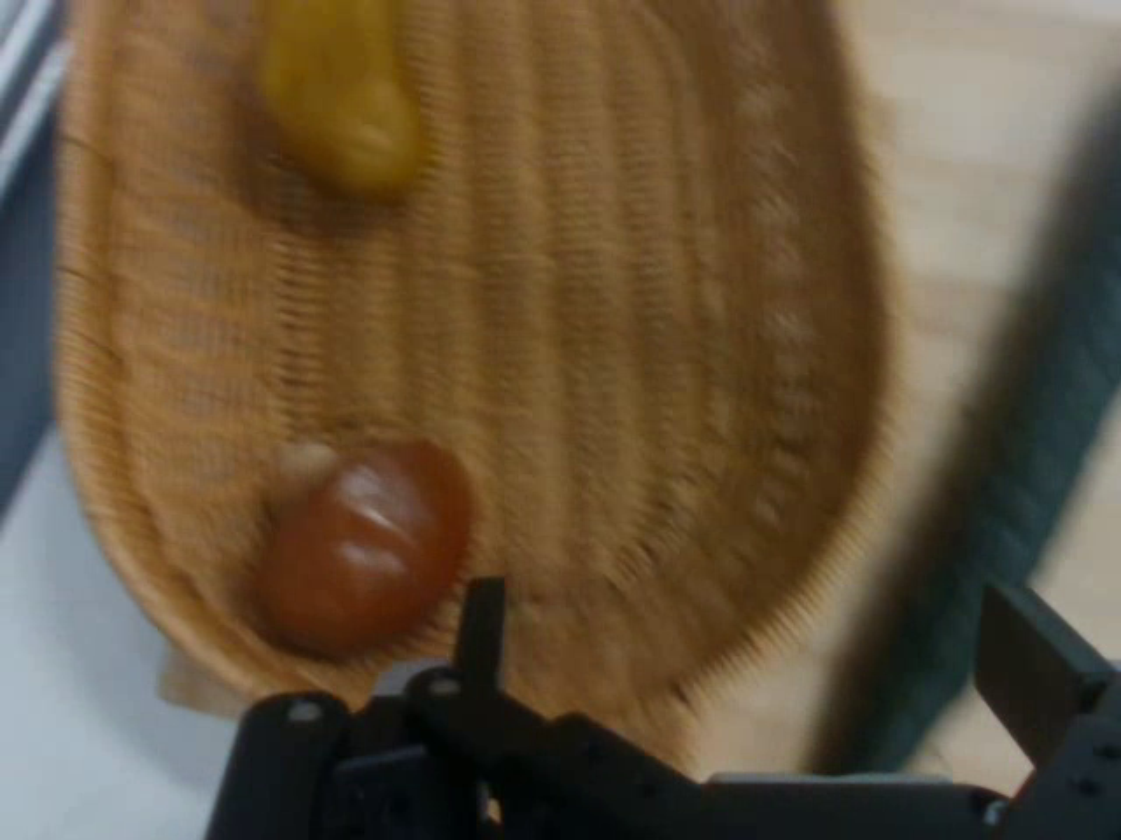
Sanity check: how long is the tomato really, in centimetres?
~8.3 cm
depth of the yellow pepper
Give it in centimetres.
~37.1 cm
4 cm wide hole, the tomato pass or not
Nope
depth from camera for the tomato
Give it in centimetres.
~34.1 cm
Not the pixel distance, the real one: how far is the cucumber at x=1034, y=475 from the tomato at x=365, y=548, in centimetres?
~22.7 cm
